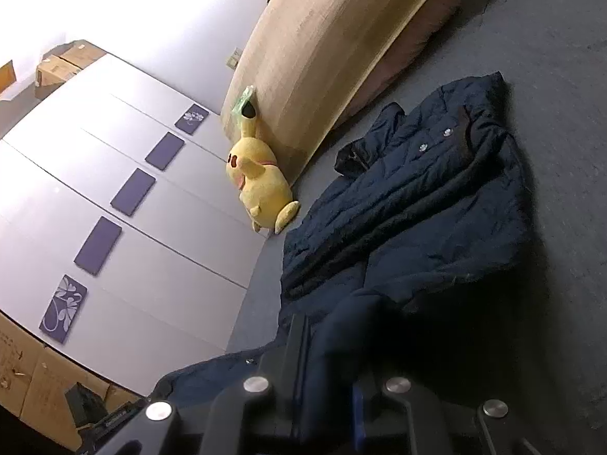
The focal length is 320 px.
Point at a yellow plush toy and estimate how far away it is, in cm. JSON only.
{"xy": [265, 194], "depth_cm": 89.8}
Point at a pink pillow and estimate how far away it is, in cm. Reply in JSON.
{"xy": [444, 1], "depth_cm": 58.4}
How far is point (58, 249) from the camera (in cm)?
122.9
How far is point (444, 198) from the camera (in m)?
0.322
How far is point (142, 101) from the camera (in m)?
1.865
